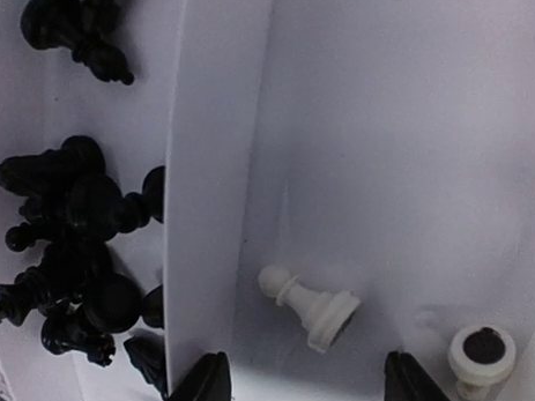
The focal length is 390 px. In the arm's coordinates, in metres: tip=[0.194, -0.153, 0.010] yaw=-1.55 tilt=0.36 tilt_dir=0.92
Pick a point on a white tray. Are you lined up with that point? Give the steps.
White tray: pixel (380, 91)
Going straight down, the gripper lands at: (315, 355)
Offset right in the image ≈ 0.014 m
Offset up in the image ≈ 0.070 m
Image right, in the arm's axes = (cos(yaw), sin(yaw)) = (cos(-1.55), sin(-1.55)) = (0.021, -1.000)
Image up, in the arm's axes = (-sin(yaw), cos(yaw)) = (1.000, 0.021)
Move = offset right * image right + offset up * image up = 0.014 * (0.021, -1.000) + 0.070 * (1.000, 0.021) = (0.070, -0.013) m
New position = tip + move = (0.194, -0.153) + (0.070, -0.013) = (0.264, -0.166) m
Distance to move = sqrt(0.070^2 + (-0.013)^2) = 0.071 m
Lined up (within 0.02 m)? 0.071 >= 0.02, so no
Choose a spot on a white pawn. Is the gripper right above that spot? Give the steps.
White pawn: pixel (326, 311)
Going straight down, the gripper lands at: (315, 355)
Offset right in the image ≈ 0.003 m
Offset up in the image ≈ 0.018 m
Image right, in the arm's axes = (cos(yaw), sin(yaw)) = (cos(-1.55), sin(-1.55)) = (0.021, -1.000)
Image up, in the arm's axes = (-sin(yaw), cos(yaw)) = (1.000, 0.021)
Move = offset right * image right + offset up * image up = 0.003 * (0.021, -1.000) + 0.018 * (1.000, 0.021) = (0.018, -0.003) m
New position = tip + move = (0.194, -0.153) + (0.018, -0.003) = (0.212, -0.156) m
Distance to move = sqrt(0.018^2 + (-0.003)^2) = 0.018 m
Lined up (within 0.02 m)? 0.018 < 0.02, so yes
